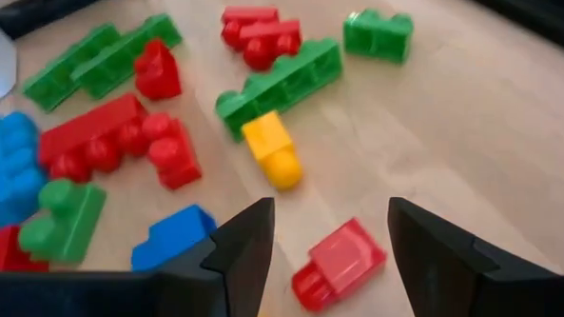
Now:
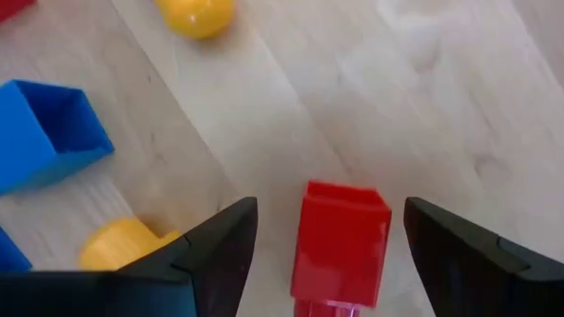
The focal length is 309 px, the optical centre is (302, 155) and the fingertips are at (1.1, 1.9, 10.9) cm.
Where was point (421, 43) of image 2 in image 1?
[404, 189]
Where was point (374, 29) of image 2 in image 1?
[377, 184]
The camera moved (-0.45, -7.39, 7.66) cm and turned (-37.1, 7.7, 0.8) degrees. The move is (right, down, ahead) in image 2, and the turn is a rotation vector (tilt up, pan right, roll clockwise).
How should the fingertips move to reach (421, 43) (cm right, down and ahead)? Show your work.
Match in image 1: (404, 189)
Lens distortion: small
With the camera's turn undone = (404, 189) rotated by (37.1, -7.7, -0.8) degrees = (369, -28)
Parallax in y = -28 - 43 = -71 px
Pixels from centre = -28 - 155 = -183 px
Depth = (focal length * move down - pixels from centre * move ahead) / parallax = (309 * (-7.39) - (-183) * 7.66) / (-71) = (-2283.51 - (-1401.78)) / (-71) = -881.73 / (-71) = 12.4 cm
Right of the camera = (x - centre x) * depth / focal length = (421 - 302) * 12.4 / 309 = 4.8 cm
Down from the camera = (y - centre y) * depth / focal length = (43 - 155) * 12.4 / 309 = -4.5 cm
Offset = (right, down, depth) - fingertips = (4.8, -4.5, 12.4) - (1.1, 1.9, 10.9) = (3.7, -6.4, 1.5) cm
If I closed now, would that point be between the fingertips? no
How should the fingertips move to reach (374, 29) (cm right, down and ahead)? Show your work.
Match in image 1: (377, 184)
Lens distortion: small
With the camera's turn undone = (377, 184) rotated by (37.1, -7.7, -0.8) degrees = (340, -35)
Parallax in y = -35 - 29 = -64 px
Pixels from centre = -35 - 155 = -190 px
Depth = (focal length * move down - pixels from centre * move ahead) / parallax = (309 * (-7.39) - (-190) * 7.66) / (-64) = (-2283.51 - (-1455.4)) / (-64) = -828.11 / (-64) = 12.9 cm
Right of the camera = (x - centre x) * depth / focal length = (374 - 302) * 12.9 / 309 = 3.0 cm
Down from the camera = (y - centre y) * depth / focal length = (29 - 155) * 12.9 / 309 = -5.3 cm
Offset = (right, down, depth) - fingertips = (3.0, -5.3, 12.9) - (1.1, 1.9, 10.9) = (1.9, -7.2, 2.0) cm
If I closed now, would that point be between the fingertips? no
